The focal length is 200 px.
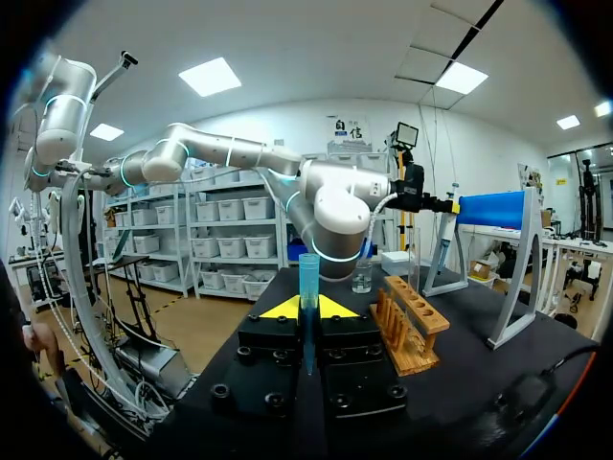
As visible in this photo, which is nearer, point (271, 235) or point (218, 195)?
point (271, 235)

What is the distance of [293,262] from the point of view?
202.1cm

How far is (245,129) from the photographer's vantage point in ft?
8.463

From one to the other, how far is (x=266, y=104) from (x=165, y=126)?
1872 millimetres

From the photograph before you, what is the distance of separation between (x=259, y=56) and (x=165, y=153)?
187.1cm

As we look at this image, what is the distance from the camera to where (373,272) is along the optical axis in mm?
753

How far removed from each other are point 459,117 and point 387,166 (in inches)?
81.17

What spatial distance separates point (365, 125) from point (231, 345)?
2.805 meters

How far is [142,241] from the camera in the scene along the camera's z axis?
86.68 inches

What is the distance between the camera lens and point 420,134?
7.839 ft

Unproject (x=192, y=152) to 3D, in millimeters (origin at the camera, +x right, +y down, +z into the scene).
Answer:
(-377, -228, 538)

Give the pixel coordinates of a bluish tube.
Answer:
(306, 276)

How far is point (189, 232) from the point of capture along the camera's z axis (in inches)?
84.10

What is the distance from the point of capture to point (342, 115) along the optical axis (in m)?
2.471

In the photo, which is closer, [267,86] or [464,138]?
[267,86]

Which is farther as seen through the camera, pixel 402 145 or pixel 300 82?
pixel 300 82

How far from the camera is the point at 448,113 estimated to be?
234.4cm

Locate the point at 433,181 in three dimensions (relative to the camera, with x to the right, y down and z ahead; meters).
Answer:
(1.701, -0.589, 2.393)
